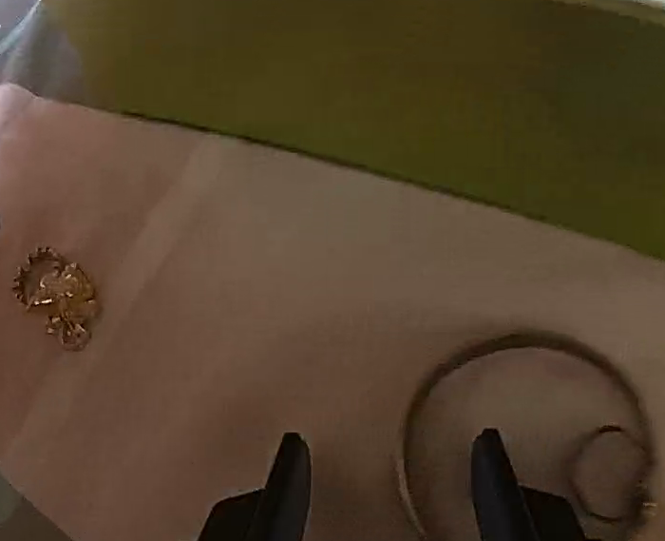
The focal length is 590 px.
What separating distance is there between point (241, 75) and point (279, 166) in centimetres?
3.4

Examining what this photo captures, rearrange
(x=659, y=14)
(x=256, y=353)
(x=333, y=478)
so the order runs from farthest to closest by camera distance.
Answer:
(x=256, y=353)
(x=333, y=478)
(x=659, y=14)

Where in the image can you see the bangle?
(523, 348)

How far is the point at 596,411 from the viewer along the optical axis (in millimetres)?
121

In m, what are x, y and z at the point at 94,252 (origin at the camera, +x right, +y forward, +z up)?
(-0.080, 0.185, 0.007)

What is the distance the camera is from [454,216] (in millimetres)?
156

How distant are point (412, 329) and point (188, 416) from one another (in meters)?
0.063

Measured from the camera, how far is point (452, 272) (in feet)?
0.486

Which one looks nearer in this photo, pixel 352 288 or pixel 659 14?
pixel 659 14

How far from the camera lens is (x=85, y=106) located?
0.755 feet

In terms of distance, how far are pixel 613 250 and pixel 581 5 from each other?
7.3cm

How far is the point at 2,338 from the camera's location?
0.179 meters

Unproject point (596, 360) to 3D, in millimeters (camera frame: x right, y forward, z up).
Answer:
(62, 127, -21)

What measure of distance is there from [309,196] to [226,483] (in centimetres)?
8.5

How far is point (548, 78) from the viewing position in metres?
0.105

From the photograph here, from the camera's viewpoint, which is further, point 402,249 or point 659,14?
point 402,249

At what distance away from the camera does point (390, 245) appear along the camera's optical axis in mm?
157

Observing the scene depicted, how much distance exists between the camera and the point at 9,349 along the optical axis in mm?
176
